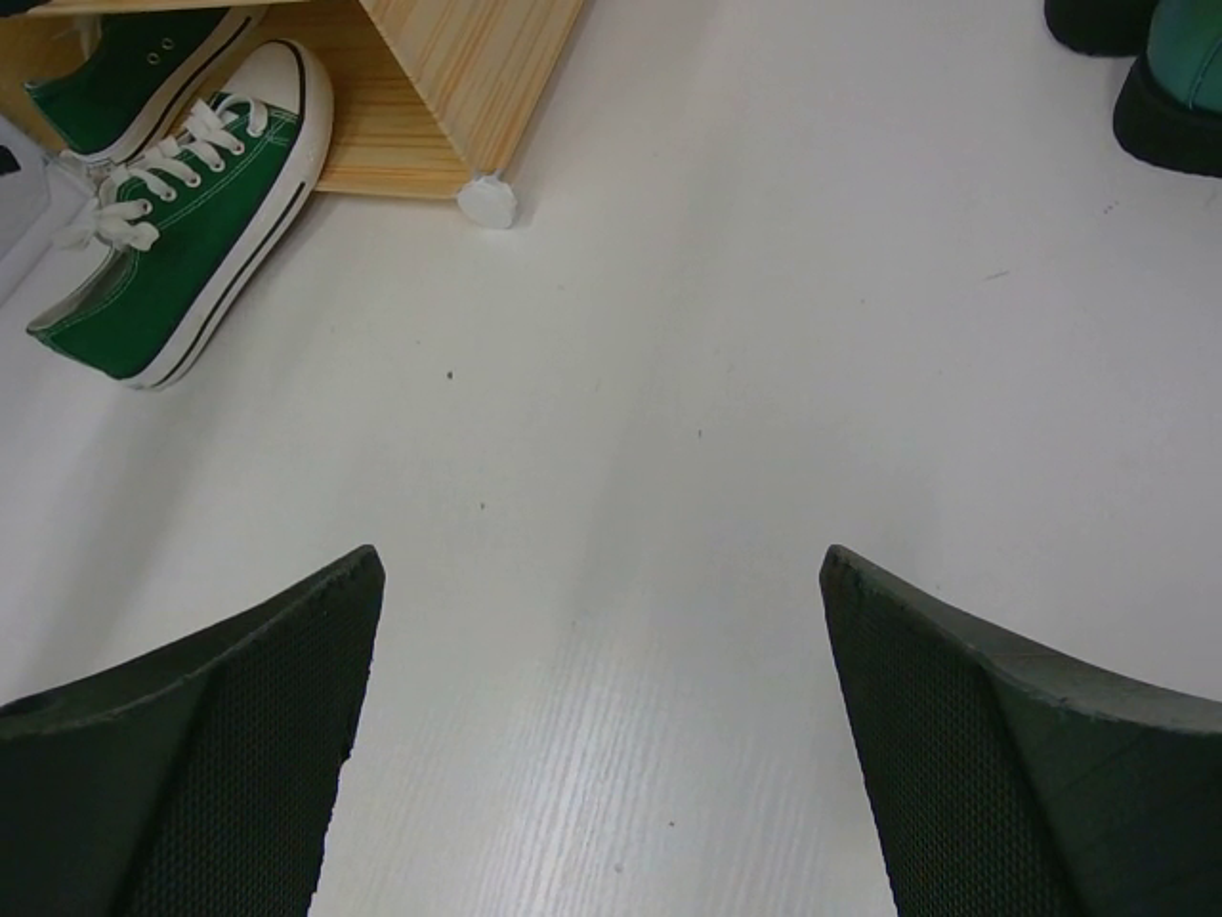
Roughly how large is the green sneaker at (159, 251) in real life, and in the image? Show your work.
Actual size: about 25.3 cm
Opposite edges: (83, 362), (301, 48)
Apparent size = sqrt((301 - 83)^2 + (362 - 48)^2) = 382 px
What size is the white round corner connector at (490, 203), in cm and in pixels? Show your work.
Actual size: about 3.4 cm
Opposite edges: (470, 183), (512, 225)
Apparent size = sqrt((512 - 470)^2 + (225 - 183)^2) = 59 px
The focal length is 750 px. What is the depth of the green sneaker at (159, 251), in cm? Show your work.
Depth = focal length * actual size / apparent size = 750 * 25.3 / 382 = 49.7 cm
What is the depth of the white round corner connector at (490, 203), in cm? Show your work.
Depth = focal length * actual size / apparent size = 750 * 3.4 / 59 = 43.2 cm
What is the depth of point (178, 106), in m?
0.59
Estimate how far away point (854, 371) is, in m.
0.36
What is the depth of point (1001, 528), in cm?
31.3
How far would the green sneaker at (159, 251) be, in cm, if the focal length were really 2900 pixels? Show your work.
Depth = focal length * actual size / apparent size = 2900 * 25.3 / 382 = 192.1 cm
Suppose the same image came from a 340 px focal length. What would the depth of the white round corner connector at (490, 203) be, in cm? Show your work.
Depth = focal length * actual size / apparent size = 340 * 3.4 / 59 = 19.6 cm
